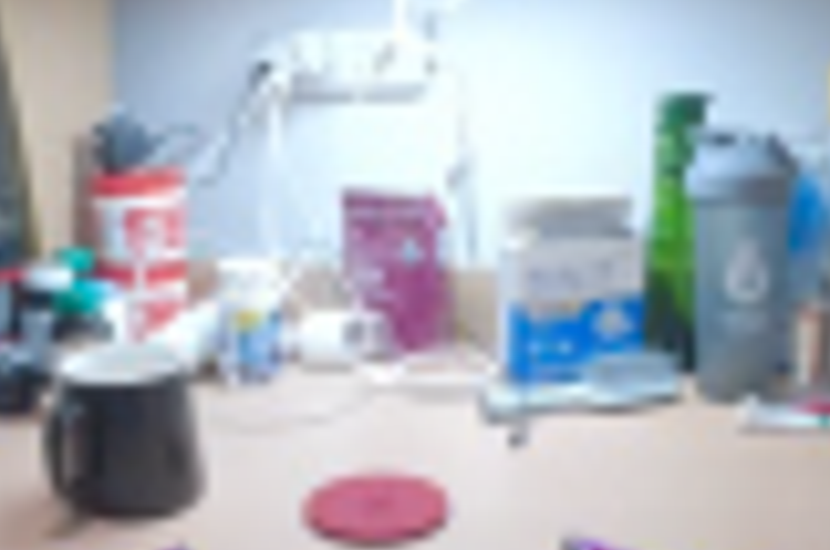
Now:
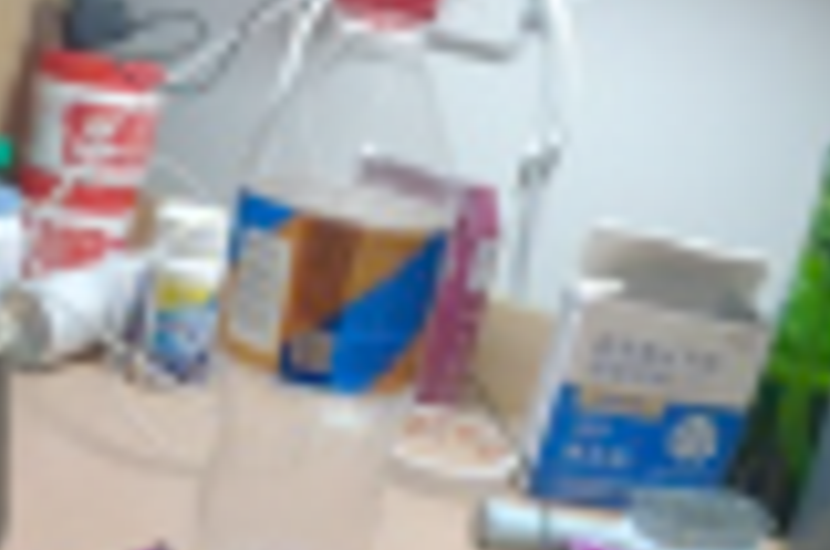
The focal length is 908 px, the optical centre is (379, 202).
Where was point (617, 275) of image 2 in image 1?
[530, 226]
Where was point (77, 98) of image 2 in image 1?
[129, 207]
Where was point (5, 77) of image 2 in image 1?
[67, 206]
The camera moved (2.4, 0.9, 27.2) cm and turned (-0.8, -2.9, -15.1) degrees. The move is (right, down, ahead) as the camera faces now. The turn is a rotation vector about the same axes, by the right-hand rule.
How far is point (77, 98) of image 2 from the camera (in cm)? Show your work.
Match in image 1: (129, 207)
Lens distortion: too large to triangulate
Depth by eye ≈ 64.7 cm
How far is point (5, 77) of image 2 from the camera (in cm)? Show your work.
Match in image 1: (67, 206)
Lens distortion: too large to triangulate
Depth by eye ≈ 67.7 cm
